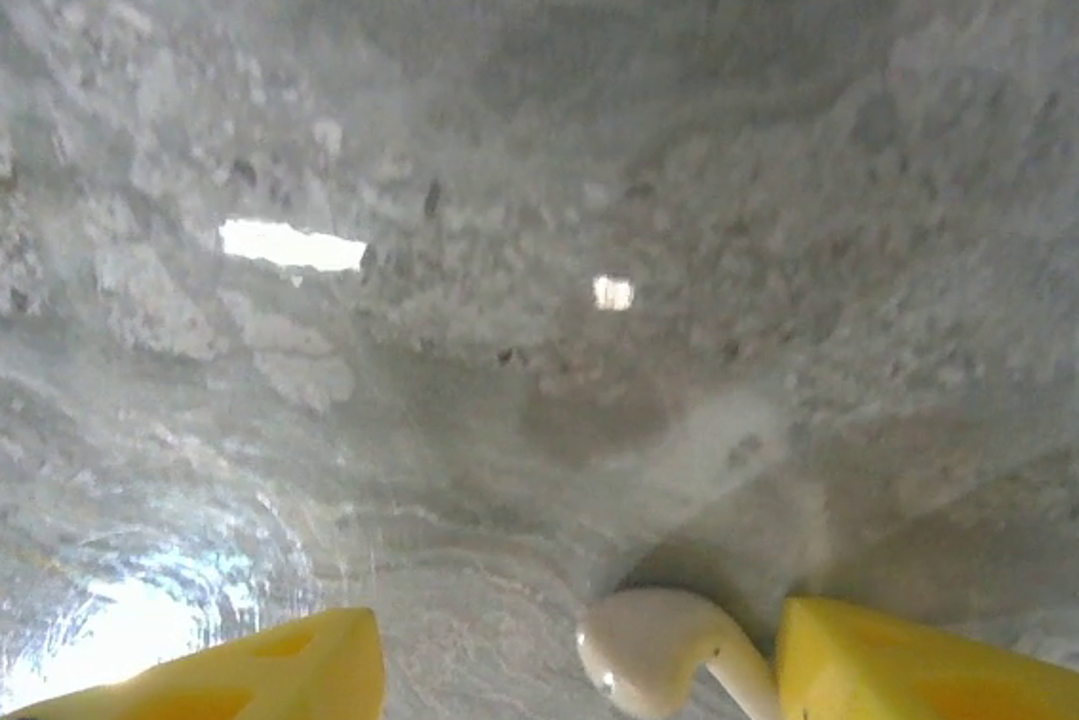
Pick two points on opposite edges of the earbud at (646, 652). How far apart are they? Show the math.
Physical span ≈ 2.6 cm
Edge pixels: (578, 646), (769, 664)
Apparent span = sqrt((769 - 578)^2 + (664 - 646)^2) = 192 px
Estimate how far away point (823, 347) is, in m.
0.07
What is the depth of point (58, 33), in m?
0.07
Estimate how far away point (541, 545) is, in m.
0.09
